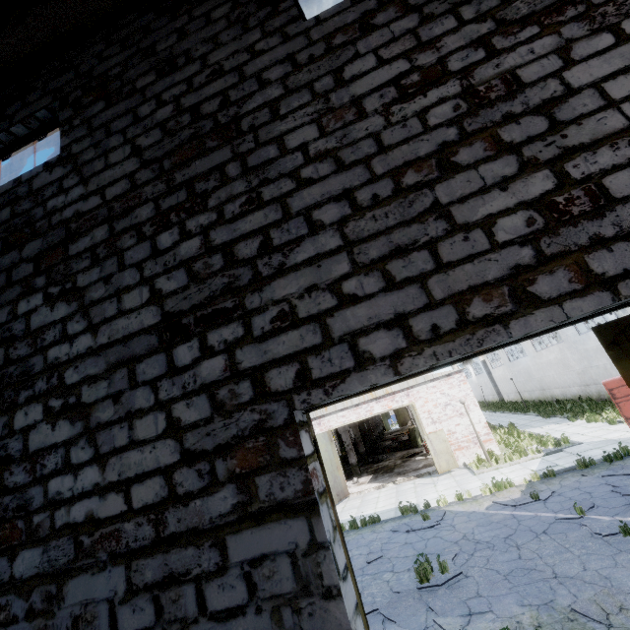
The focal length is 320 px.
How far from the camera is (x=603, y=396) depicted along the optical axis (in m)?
23.2

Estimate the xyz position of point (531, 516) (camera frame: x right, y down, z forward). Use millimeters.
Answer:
(6463, 6021, 9422)

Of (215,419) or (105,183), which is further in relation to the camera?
(105,183)

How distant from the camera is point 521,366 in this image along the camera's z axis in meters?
35.5

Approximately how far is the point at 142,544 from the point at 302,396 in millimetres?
1743

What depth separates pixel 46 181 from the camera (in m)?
4.10

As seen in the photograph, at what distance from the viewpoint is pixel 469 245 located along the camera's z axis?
2.47 meters

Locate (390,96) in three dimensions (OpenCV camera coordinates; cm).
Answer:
(73, -211, 304)

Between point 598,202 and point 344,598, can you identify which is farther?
point 598,202

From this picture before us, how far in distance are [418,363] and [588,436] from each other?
1945cm

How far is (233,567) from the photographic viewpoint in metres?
2.29

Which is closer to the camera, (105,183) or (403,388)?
(105,183)

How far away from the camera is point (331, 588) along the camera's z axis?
6.89ft

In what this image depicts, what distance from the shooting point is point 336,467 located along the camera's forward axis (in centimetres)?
1925

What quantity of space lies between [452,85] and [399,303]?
2154mm

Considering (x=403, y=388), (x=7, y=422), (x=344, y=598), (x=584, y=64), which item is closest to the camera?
(x=344, y=598)

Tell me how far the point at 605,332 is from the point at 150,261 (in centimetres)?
499

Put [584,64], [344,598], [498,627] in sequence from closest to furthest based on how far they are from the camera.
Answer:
[344,598] → [584,64] → [498,627]

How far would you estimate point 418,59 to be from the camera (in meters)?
3.08

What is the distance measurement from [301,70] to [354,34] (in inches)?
26.2

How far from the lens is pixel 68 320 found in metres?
3.35

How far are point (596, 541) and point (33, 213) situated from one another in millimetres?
12365

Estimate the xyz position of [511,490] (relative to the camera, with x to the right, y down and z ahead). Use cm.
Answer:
(733, 655, 1175)
